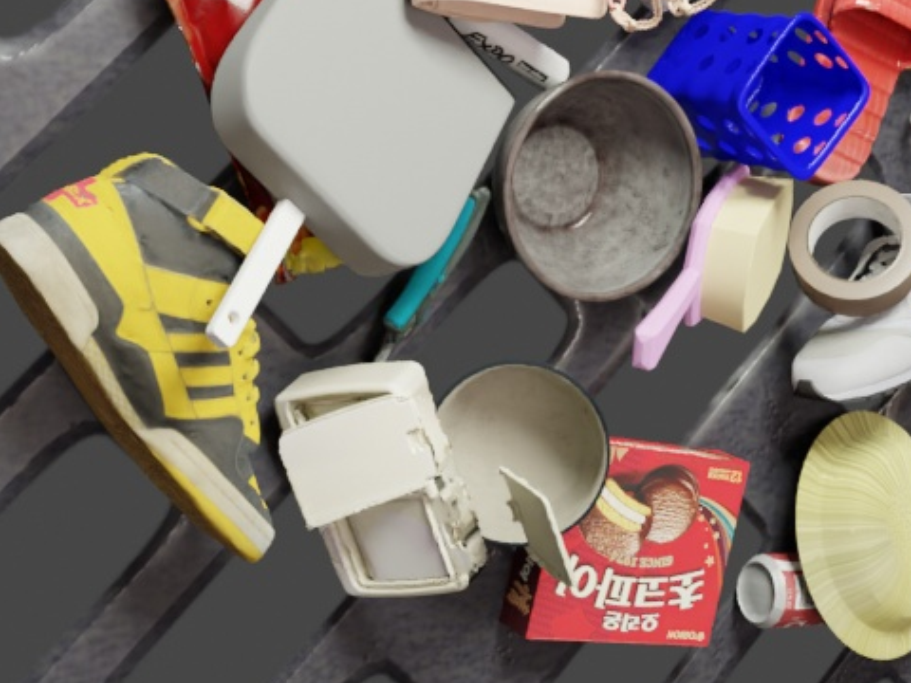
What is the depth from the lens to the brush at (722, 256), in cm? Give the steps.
Edges: (746, 168), (638, 369)
Real size across the view ≈ 14.7 cm
Apparent size = √((746 - 638)² + (369 - 168)²) = 228 px
Focal length ≈ 1740 px
Depth = focal length × real size / apparent size = 1740 × 14.7 / 228 = 112.2 cm
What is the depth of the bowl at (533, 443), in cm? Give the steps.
Edges: (521, 364), (521, 545)
Real size across the view ≈ 11.4 cm
Apparent size = 545 - 364 = 181 px
Depth = focal length × real size / apparent size = 1740 × 11.4 / 181 = 109.6 cm
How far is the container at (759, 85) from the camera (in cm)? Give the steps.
Edges: (649, 78), (866, 78)
Real size across the view ≈ 14.3 cm
Apparent size = 866 - 649 = 217 px
Depth = focal length × real size / apparent size = 1740 × 14.3 / 217 = 114.7 cm
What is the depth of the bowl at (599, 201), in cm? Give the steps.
Edges: (599, 70), (599, 302)
Real size across the view ≈ 14.7 cm
Apparent size = 302 - 70 = 232 px
Depth = focal length × real size / apparent size = 1740 × 14.7 / 232 = 110.2 cm
